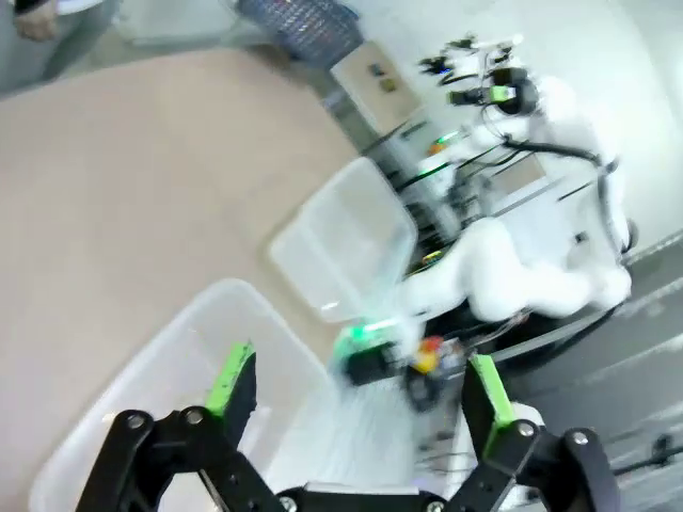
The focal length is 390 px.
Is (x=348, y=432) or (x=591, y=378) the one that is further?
(x=591, y=378)

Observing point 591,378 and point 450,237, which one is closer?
point 450,237

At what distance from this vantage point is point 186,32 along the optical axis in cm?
168.3

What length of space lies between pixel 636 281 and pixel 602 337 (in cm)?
64.7

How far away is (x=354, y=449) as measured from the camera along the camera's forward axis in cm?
76.4

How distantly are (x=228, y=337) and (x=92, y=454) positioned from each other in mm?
234

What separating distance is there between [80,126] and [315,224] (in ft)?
1.48

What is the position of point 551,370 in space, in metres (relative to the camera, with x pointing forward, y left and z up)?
(3.009, -1.870, -0.971)

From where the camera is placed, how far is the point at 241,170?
63.3 cm

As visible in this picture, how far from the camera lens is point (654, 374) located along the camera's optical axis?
223.4 centimetres

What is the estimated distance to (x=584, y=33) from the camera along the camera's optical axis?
230.9 centimetres

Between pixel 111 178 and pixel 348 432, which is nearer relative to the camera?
pixel 111 178

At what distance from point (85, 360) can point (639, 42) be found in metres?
3.78

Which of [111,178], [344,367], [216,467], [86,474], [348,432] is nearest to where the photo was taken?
[216,467]

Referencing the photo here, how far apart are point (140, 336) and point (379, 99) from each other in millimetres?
1916

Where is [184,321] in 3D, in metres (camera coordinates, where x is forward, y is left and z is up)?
(0.436, 0.189, -0.072)

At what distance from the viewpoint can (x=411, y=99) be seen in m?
2.42

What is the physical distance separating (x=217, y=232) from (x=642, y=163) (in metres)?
3.52

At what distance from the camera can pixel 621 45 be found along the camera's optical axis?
2.21 m

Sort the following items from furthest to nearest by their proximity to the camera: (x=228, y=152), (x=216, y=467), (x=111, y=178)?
(x=228, y=152)
(x=111, y=178)
(x=216, y=467)

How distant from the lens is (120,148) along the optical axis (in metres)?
0.46

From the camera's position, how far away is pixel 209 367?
1.444ft

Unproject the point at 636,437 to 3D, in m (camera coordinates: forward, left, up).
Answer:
(2.046, -2.188, -1.306)
